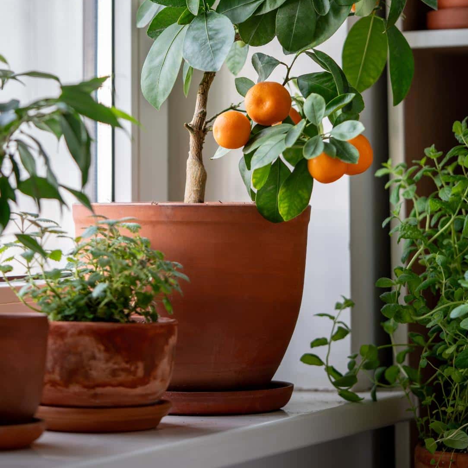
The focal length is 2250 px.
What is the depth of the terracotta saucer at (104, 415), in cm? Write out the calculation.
Edges: (40, 419), (169, 410)
True span ≈ 11.3 cm
Span in pixels = √((169 - 40)² + (419 - 410)²) = 129 px
Depth = focal length · true span / span in pixels = 2250 · 11.3 / 129 = 197.1 cm
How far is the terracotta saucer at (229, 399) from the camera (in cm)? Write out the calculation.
Edges: (169, 406), (292, 393)
True span ≈ 11.7 cm
Span in pixels = √((292 - 169)² + (406 - 393)²) = 124 px
Depth = focal length · true span / span in pixels = 2250 · 11.7 / 124 = 212.3 cm
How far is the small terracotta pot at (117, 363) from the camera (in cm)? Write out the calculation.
Edges: (45, 365), (172, 362)
True span ≈ 11.1 cm
Span in pixels = √((172 - 45)² + (365 - 362)²) = 127 px
Depth = focal length · true span / span in pixels = 2250 · 11.1 / 127 = 196.7 cm
